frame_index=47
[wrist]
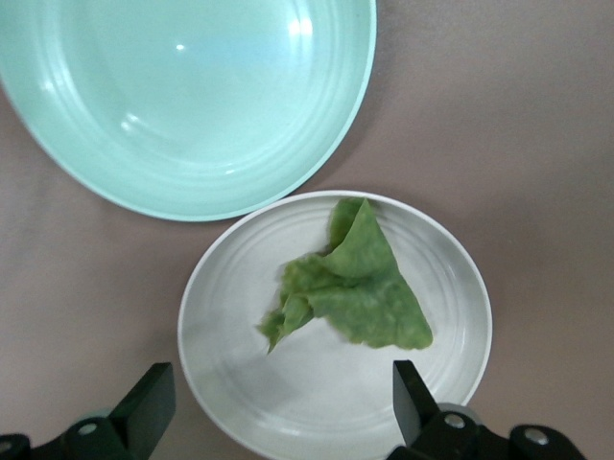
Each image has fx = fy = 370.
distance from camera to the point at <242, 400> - 0.25 m.
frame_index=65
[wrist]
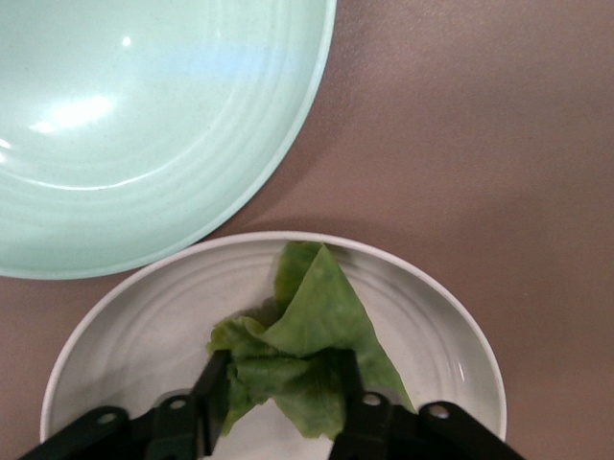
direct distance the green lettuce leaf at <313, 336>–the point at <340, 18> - 0.12 m.
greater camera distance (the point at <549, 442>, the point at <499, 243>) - The point at <549, 442>.
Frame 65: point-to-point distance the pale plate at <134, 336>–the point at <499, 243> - 0.16 m.
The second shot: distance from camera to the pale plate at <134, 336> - 0.15 m.
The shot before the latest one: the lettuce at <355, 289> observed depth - 0.22 m.
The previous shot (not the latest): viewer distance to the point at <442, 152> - 0.22 m.
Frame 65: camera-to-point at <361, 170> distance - 0.15 m.
